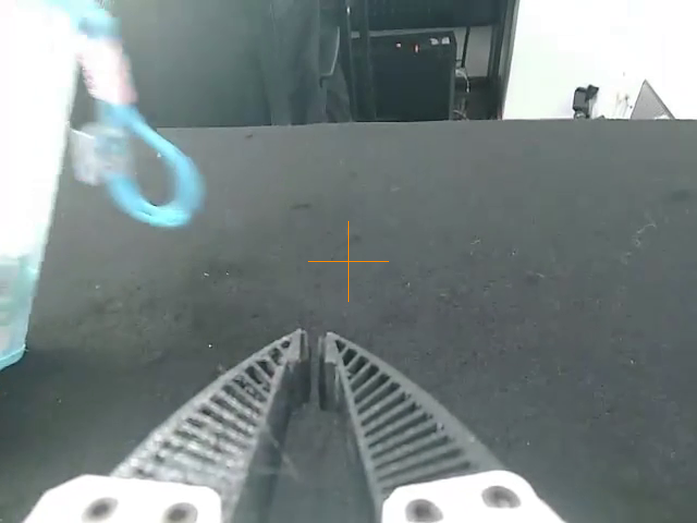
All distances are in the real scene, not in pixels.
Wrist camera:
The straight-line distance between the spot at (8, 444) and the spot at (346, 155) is 12 in.
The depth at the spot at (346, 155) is 16 in.
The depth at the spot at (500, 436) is 9 in.
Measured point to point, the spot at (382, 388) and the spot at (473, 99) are 70 in apart.
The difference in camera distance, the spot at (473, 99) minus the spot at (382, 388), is 64 in.
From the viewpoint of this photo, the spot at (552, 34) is 56 in away.
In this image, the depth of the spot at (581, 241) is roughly 12 in.
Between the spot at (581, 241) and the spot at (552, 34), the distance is 54 in.
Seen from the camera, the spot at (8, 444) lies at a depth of 10 in.
